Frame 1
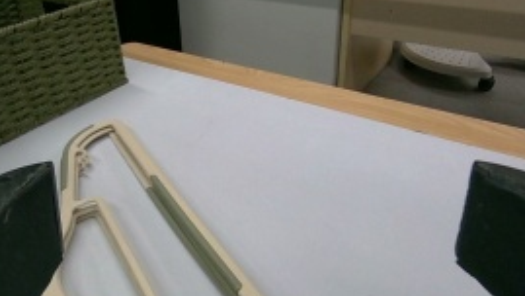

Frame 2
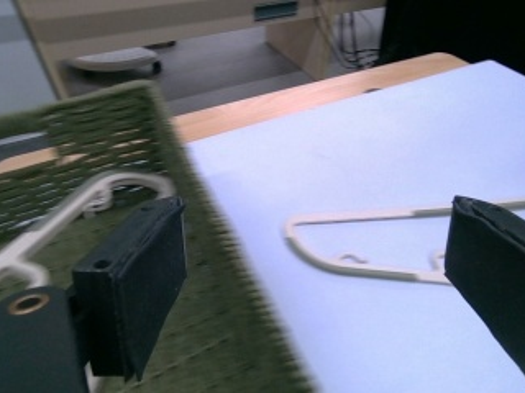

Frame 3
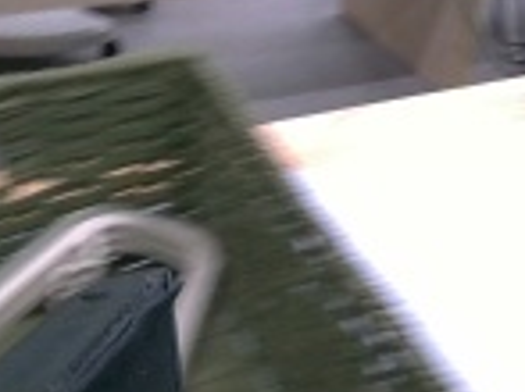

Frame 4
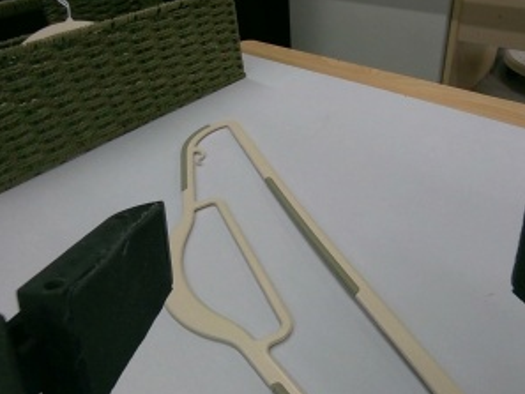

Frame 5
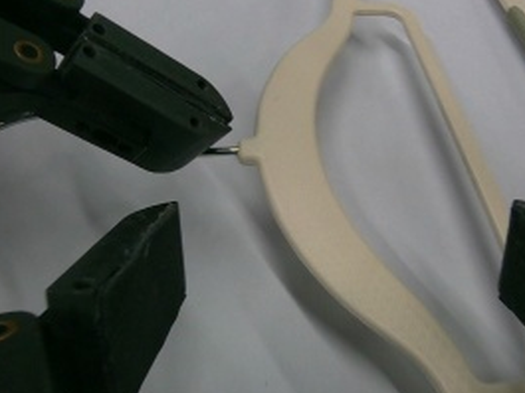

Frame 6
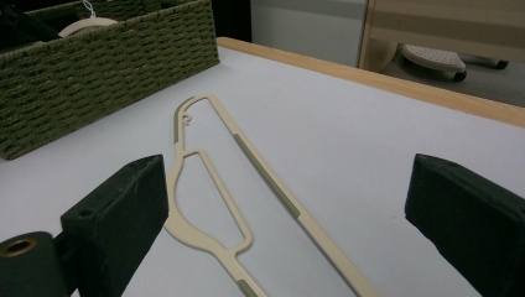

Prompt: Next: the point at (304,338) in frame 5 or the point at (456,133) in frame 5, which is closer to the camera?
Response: the point at (304,338) in frame 5

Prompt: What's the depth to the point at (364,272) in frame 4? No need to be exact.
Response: ~0.26 m

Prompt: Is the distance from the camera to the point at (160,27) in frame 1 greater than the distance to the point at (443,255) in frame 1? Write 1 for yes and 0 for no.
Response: 1

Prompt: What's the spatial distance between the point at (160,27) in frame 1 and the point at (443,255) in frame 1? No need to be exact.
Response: ~1.60 m

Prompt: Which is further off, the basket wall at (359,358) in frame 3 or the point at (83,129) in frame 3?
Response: the point at (83,129) in frame 3

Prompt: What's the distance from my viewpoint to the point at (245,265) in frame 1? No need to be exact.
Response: ~0.31 m

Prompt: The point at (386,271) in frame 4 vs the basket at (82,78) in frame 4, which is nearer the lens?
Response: the point at (386,271) in frame 4

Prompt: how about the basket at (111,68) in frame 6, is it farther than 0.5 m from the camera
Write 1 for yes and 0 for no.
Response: 0

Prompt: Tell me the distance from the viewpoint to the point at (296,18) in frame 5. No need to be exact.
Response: ~0.20 m

